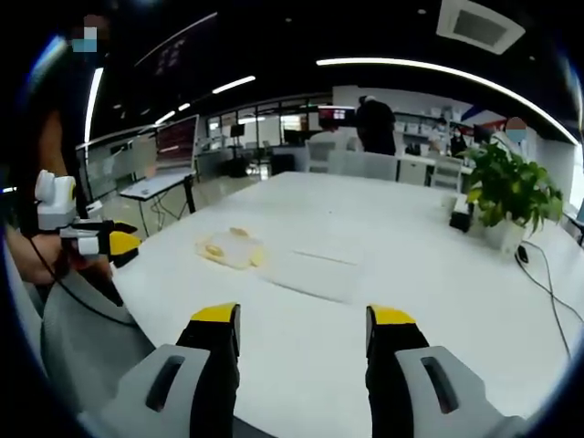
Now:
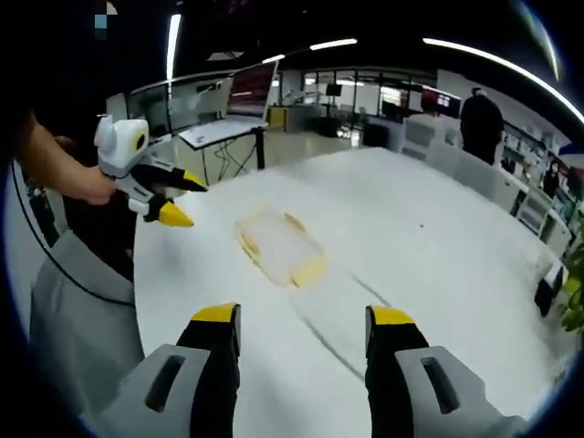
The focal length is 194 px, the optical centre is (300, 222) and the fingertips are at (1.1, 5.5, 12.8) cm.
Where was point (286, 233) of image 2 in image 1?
[237, 238]
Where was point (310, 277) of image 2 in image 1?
[263, 258]
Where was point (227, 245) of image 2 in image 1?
[193, 259]
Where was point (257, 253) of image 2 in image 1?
[221, 254]
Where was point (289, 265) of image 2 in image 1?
[246, 255]
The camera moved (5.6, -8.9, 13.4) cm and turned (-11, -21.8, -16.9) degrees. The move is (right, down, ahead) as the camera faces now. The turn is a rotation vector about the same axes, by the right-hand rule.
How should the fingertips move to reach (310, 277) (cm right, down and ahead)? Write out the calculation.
Same point in image 1: (263, 258)
Lens distortion: small
With the camera's turn undone = (263, 258) rotated by (11, 21.8, 16.9) degrees = (334, 219)
Disparity in y = 219 - 277 = -58 px
Pixels from centre = 219 - 222 = -3 px
Depth = (focal length * move down - pixels from centre * move ahead) / disparity = (194 * (-8.9) - (-3) * 13.4) / (-58) = (-1726.6 - (-40.2)) / (-58) = -1686.4 / (-58) = 29.1 cm
Right of the camera ~ 1.7 cm
Down from the camera ~ 8.6 cm
From the fingertips = (right, down, depth) - fingertips = (1.7, 8.6, 29.1) - (1.1, 5.5, 12.8) = (0.6, 3.1, 16.3) cm
Between the fingers? no
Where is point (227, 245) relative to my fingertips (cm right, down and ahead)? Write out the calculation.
Same point in image 1: (193, 259)
Lens distortion: too large to triangulate
Depth ~ 33.8 cm
Right of the camera ~ -13.3 cm
Down from the camera ~ 4.4 cm
From the fingertips = (right, down, depth) - fingertips = (-13.3, 4.4, 33.8) - (1.1, 5.5, 12.8) = (-14.4, -1.1, 21.0) cm
Between the fingers? no
